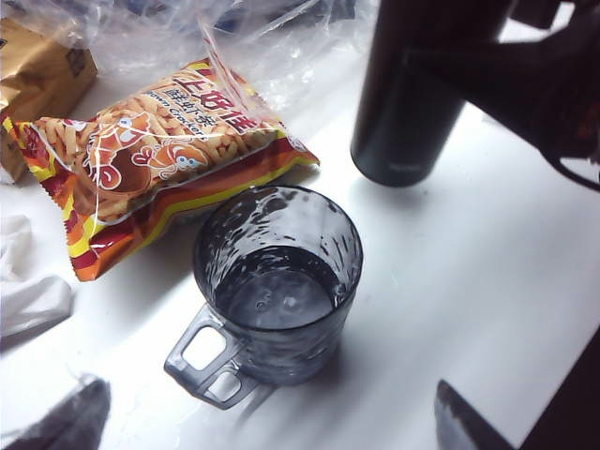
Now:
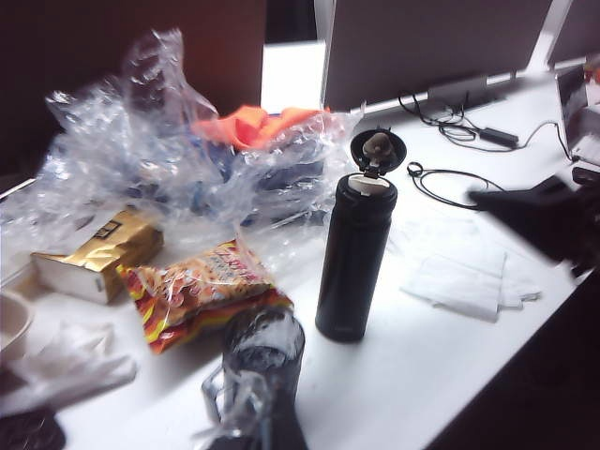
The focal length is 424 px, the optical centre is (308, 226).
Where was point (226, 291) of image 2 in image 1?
[201, 150]
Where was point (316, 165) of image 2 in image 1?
out of view
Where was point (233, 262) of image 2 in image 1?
[210, 97]
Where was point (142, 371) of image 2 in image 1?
[84, 297]
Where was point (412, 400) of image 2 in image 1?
[529, 304]
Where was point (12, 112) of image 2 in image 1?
out of view
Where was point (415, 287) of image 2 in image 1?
hidden
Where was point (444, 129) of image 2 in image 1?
out of view
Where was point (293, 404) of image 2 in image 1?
[339, 329]
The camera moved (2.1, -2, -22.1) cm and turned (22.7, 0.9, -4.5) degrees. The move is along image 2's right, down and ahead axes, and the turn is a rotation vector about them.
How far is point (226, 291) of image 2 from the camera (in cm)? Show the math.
Match in image 1: (201, 150)
Lens distortion: small
Corrected for the turn = (201, 150) rotated by (-22.7, -0.9, 4.5) degrees = (193, 312)
Shift in x = 193 - 226 = -33 px
Pixels from centre = 193 - 308 = -115 px
Depth = (focal length * move right - pixels from centre * move ahead) / shift = (424 * 2.1 - (-115) * (-22.1)) / (-33) = (890.4 - 2541.5) / (-33) = -1651.1 / (-33) = 50.0 cm
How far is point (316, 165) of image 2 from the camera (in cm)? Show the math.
Match in image 1: out of view, so can't triangulate
Depth by eye ~ 63.8 cm
